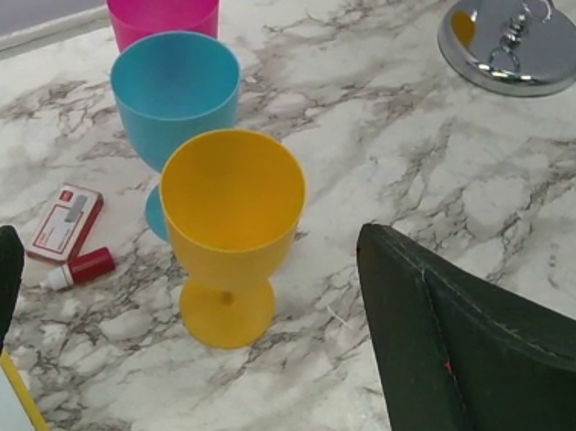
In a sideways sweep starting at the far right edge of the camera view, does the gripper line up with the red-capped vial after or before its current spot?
After.

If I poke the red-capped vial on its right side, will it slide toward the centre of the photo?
No.

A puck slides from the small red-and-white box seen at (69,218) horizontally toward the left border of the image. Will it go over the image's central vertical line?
No.

